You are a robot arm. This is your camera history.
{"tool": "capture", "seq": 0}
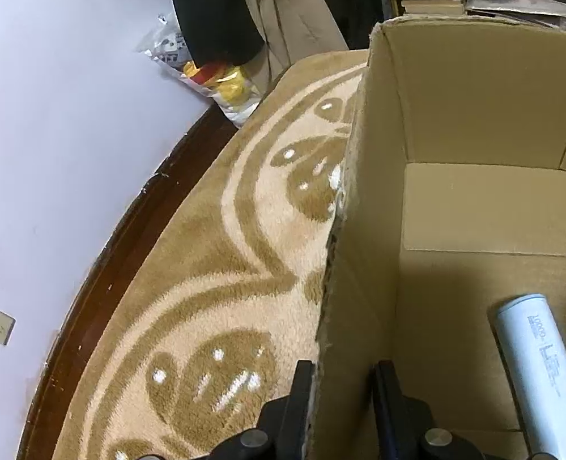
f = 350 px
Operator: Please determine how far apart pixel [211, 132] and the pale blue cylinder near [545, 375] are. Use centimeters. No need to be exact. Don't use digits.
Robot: one hundred eighteen centimetres
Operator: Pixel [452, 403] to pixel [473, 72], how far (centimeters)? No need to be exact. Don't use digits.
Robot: seventeen centimetres
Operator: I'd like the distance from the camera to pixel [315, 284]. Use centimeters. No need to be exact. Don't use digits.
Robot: twenty-three centimetres
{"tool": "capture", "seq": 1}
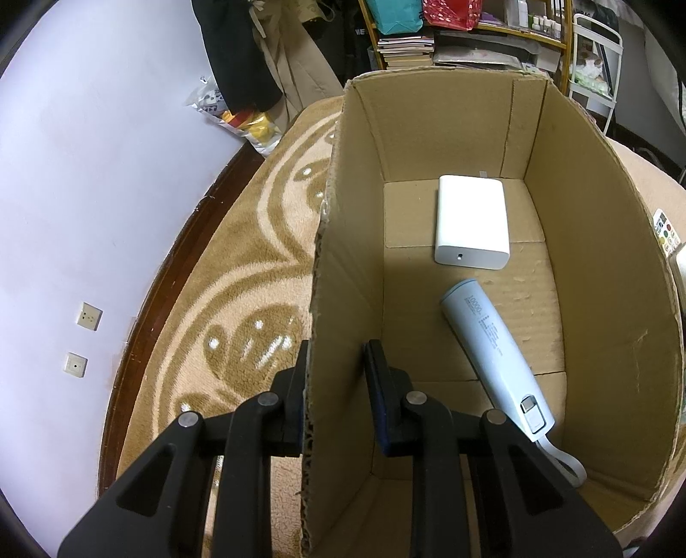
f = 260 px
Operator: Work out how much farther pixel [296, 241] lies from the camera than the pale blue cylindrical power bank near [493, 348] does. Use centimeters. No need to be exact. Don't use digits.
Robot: twelve centimetres
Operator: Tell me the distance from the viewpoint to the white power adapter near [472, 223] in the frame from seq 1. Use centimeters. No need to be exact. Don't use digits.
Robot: sixteen centimetres
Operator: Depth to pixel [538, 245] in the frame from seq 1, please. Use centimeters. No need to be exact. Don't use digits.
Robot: sixteen centimetres
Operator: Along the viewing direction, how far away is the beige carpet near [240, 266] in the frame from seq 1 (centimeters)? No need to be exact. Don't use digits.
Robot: twenty-six centimetres
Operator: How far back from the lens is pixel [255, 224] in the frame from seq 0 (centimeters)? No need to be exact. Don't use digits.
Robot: twenty-eight centimetres
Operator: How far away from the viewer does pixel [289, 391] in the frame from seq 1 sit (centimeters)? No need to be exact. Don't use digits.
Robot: eight centimetres
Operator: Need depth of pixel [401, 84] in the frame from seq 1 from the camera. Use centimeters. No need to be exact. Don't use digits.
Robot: thirteen centimetres
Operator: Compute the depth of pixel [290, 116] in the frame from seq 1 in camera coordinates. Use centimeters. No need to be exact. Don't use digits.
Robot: eighty-four centimetres
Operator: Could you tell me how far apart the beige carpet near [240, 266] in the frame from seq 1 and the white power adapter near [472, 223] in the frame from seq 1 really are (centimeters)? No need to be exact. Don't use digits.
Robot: twenty-two centimetres
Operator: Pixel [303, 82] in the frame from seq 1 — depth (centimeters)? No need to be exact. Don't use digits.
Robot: seventy-four centimetres
